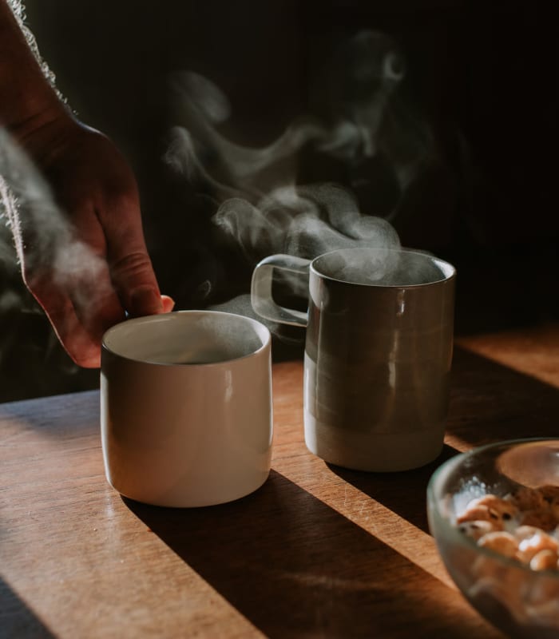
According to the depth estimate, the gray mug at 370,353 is 25.7 inches from the camera.
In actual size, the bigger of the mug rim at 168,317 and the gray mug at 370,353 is the gray mug.
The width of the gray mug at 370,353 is 3.1 inches.
